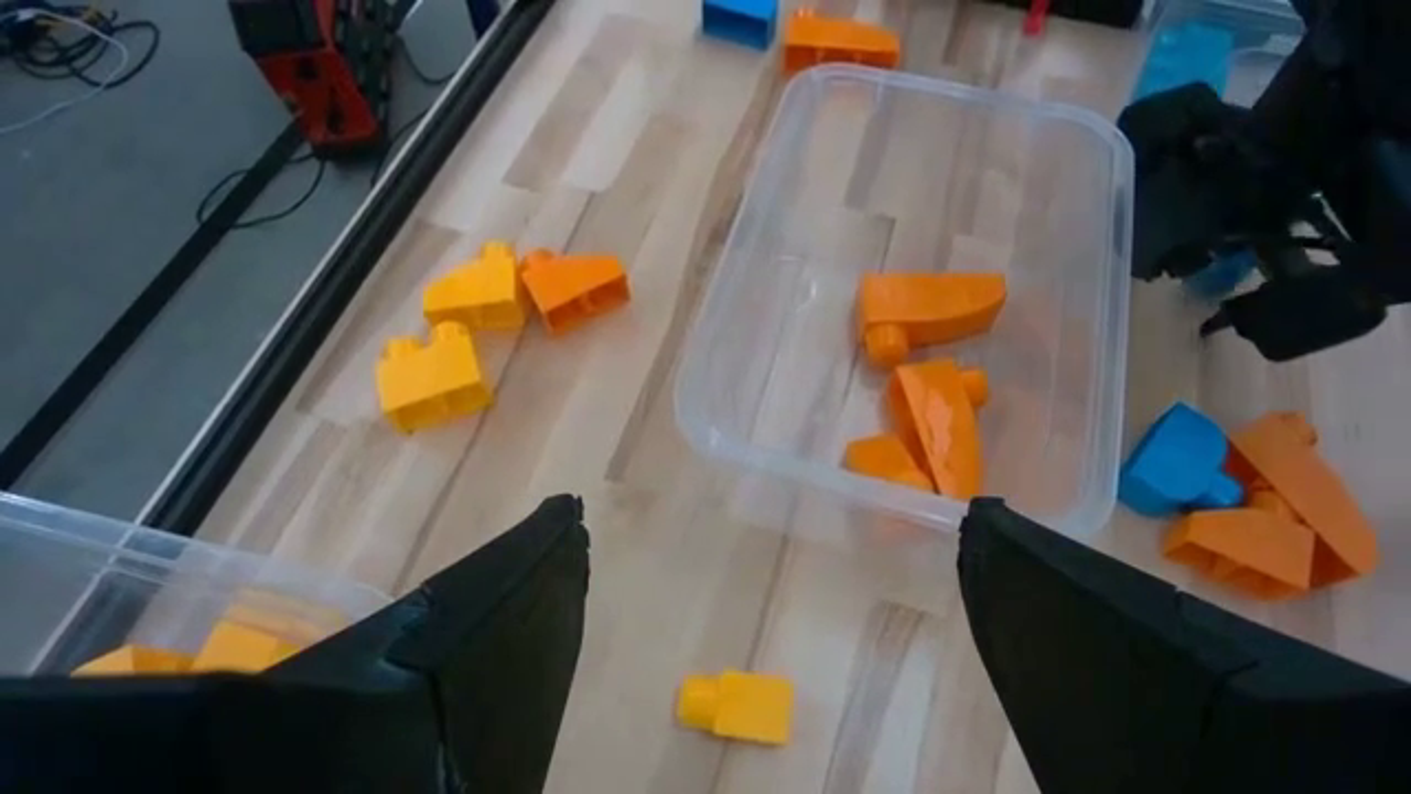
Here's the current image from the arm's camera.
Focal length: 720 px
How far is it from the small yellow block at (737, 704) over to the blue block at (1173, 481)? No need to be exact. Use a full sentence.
The 3D distance between the small yellow block at (737, 704) and the blue block at (1173, 481) comes to 0.28 metres.
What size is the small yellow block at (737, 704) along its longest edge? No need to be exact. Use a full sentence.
The estimate for the length of the small yellow block at (737, 704) is 0.06 metres.
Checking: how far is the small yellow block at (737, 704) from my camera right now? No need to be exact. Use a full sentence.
The distance from the camera to the small yellow block at (737, 704) comes out to 0.36 metres.
